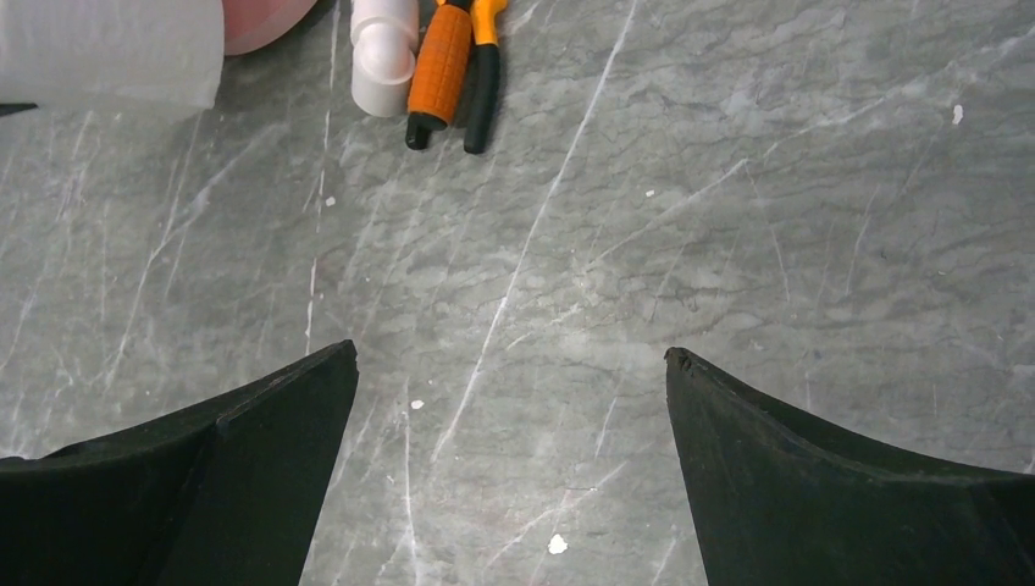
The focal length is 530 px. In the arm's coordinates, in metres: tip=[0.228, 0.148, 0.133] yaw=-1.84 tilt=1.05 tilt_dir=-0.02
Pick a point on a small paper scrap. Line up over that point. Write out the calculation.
Small paper scrap: pixel (558, 546)
Spot straight below the gripper: (616, 357)
Gap right in the image ~ -0.032 m
Gap up in the image ~ -0.095 m
Image right, in the arm's axes = (cos(yaw), sin(yaw)) = (cos(-1.84), sin(-1.84)) = (-0.266, -0.964)
Image up, in the arm's axes = (-sin(yaw), cos(yaw)) = (0.964, -0.266)
Move = gap right * image right + gap up * image up = -0.032 * (-0.266, -0.964) + (-0.095) * (0.964, -0.266) = (-0.083, 0.056) m
Target = tip + move = (0.228, 0.148) + (-0.083, 0.056) = (0.145, 0.204) m
Distance to move = sqrt((-0.083)**2 + 0.056**2) = 0.100 m
Lined up already (within 0.02 m)? 0.100 >= 0.02, so no
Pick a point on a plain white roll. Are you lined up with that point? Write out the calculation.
Plain white roll: pixel (116, 55)
Spot straight below the gripper: (616, 357)
Gap right in the image ~ -0.233 m
Gap up in the image ~ 0.155 m
Image right, in the arm's axes = (cos(yaw), sin(yaw)) = (cos(-1.84), sin(-1.84)) = (-0.266, -0.964)
Image up, in the arm's axes = (-sin(yaw), cos(yaw)) = (0.964, -0.266)
Move = gap right * image right + gap up * image up = -0.233 * (-0.266, -0.964) + 0.155 * (0.964, -0.266) = (0.211, 0.183) m
Target = tip + move = (0.228, 0.148) + (0.211, 0.183) = (0.439, 0.331) m
Distance to move = sqrt(0.211**2 + 0.183**2) = 0.279 m
Lined up (within 0.02 m)? 0.279 >= 0.02, so no
